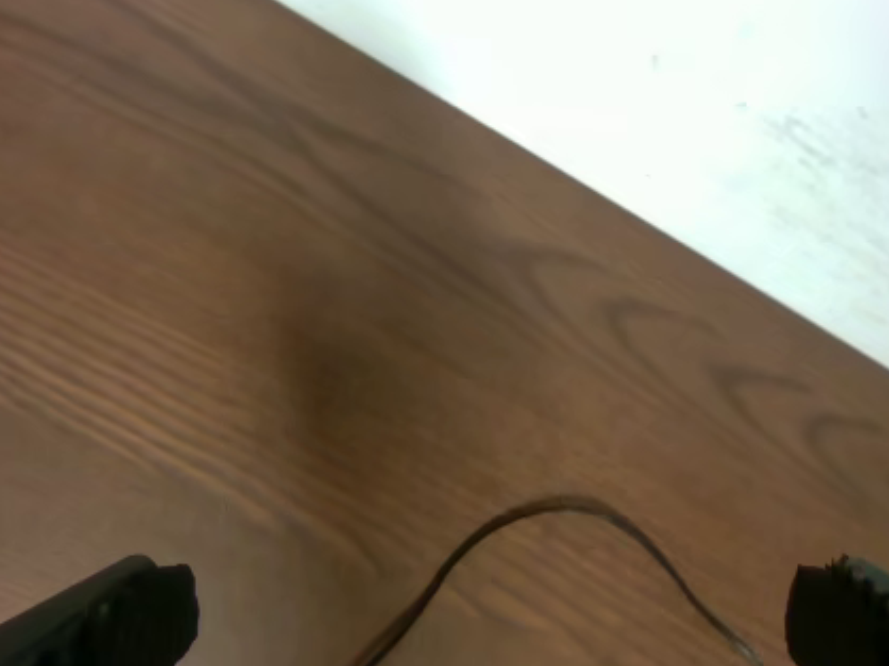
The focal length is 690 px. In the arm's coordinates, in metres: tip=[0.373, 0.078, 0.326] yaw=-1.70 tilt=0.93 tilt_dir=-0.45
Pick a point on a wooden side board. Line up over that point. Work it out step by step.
Wooden side board: pixel (239, 328)
Where the gripper would land: (255, 638)
Gap right in the image ≈ -0.035 m
Gap up in the image ≈ 0.181 m
Image right, in the arm's axes = (cos(yaw), sin(yaw)) = (cos(-1.70), sin(-1.70)) = (-0.129, -0.992)
Image up, in the arm's axes = (-sin(yaw), cos(yaw)) = (0.992, -0.129)
Move = gap right * image right + gap up * image up = -0.035 * (-0.129, -0.992) + 0.181 * (0.992, -0.129) = (0.184, 0.011) m
Target = tip + move = (0.373, 0.078) + (0.184, 0.011) = (0.557, 0.089) m
Distance to move = sqrt(0.184^2 + 0.011^2) = 0.184 m
Lined up to begin with (within 0.02 m)? 0.184 >= 0.02, so no
